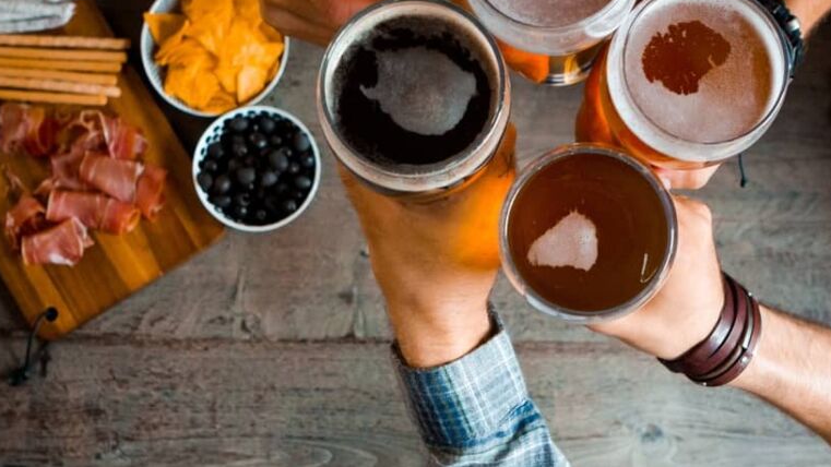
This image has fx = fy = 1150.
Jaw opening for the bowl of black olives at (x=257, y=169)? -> Approx. 10.6 centimetres.
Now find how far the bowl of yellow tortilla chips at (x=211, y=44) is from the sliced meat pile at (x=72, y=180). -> Approx. 17.0 centimetres.
